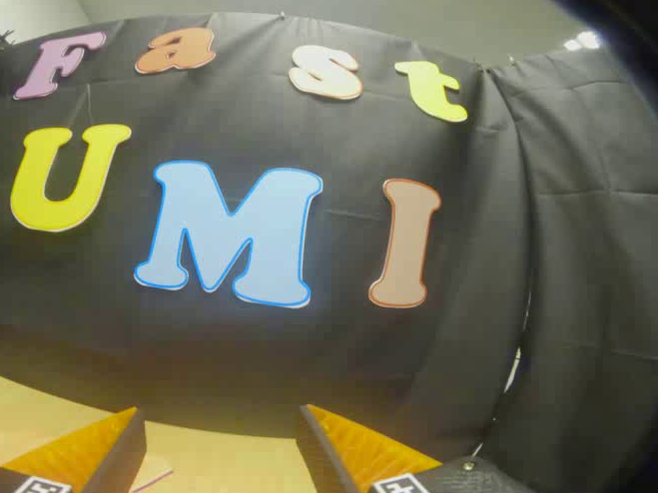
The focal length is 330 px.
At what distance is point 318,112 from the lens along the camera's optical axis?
68.5cm

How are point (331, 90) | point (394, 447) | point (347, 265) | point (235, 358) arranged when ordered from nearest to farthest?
point (394, 447), point (235, 358), point (347, 265), point (331, 90)

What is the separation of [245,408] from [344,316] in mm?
302

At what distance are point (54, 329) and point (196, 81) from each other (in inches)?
29.24

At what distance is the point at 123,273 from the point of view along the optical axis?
0.521 m

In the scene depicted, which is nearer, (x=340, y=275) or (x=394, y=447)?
(x=394, y=447)

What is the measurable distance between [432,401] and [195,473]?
55.3 centimetres

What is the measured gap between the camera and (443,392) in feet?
2.185

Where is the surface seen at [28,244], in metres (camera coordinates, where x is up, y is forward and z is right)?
(0.026, 0.457, -0.624)

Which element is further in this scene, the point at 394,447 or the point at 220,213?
the point at 220,213

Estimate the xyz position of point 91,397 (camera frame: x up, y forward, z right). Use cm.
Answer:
(-36.7, 46.2, -47.7)

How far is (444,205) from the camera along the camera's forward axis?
2.380 feet

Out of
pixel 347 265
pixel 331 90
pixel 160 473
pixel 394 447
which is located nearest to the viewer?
pixel 394 447

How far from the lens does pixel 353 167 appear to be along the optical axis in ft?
2.215

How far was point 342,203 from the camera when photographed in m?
0.654

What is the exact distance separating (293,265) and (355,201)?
0.666ft

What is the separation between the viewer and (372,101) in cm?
72.6

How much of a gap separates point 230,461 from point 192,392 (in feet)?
0.605

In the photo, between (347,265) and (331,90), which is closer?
(347,265)

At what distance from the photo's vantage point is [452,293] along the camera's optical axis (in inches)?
28.00

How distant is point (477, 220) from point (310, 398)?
0.613 m

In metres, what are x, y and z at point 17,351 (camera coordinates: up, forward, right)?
(-0.255, 0.405, -0.653)

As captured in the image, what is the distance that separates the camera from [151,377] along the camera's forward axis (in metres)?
0.512
